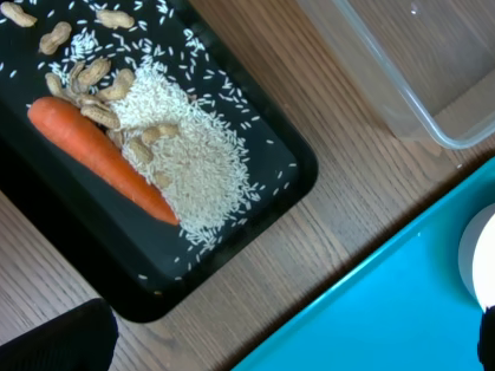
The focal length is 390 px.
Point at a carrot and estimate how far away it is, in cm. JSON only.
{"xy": [65, 127], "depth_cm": 27.9}
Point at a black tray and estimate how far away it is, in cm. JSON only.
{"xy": [110, 239], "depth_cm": 31.0}
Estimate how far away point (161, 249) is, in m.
0.314
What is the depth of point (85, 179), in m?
0.305
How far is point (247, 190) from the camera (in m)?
0.317
